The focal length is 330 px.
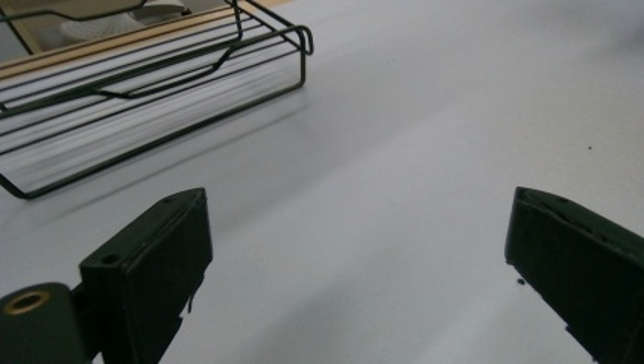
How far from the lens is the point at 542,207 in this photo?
7.9 cm

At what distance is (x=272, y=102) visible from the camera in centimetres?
25.7

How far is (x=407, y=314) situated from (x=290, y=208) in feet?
0.269

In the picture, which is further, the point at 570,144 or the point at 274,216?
the point at 570,144

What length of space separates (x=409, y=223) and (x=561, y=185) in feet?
0.322

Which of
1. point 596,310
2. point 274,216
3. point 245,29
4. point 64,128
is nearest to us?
point 596,310

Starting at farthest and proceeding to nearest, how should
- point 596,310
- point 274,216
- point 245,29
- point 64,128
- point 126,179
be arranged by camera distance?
point 245,29 > point 64,128 > point 126,179 > point 274,216 > point 596,310

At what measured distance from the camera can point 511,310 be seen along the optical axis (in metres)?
0.146

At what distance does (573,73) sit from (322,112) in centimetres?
22.1

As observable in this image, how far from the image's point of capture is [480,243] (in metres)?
0.169

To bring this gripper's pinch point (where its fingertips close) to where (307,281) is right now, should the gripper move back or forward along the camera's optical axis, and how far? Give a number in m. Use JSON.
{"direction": "forward", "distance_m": 0.044}

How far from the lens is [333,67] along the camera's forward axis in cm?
29.1

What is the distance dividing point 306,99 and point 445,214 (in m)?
0.139

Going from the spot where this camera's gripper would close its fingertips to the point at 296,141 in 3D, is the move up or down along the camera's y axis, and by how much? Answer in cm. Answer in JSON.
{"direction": "up", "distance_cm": 3.5}

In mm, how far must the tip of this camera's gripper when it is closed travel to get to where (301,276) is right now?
62

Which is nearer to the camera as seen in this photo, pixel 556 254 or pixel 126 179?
pixel 556 254

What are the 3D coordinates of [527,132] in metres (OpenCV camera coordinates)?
(0.143, -0.034, 0.228)

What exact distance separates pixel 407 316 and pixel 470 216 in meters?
0.069

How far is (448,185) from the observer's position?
19.6 cm

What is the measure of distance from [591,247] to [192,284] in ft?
0.289

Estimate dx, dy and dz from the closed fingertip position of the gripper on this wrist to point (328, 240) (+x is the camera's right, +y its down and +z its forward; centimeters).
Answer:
(-0.6, 2.3, 5.8)

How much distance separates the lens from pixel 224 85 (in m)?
0.273

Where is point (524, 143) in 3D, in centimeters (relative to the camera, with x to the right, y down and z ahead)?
(13.6, -2.6, 22.0)

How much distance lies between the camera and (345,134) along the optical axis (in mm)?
229

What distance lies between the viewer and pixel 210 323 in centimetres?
14.4

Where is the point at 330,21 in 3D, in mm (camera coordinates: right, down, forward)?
(9, -174, 357)
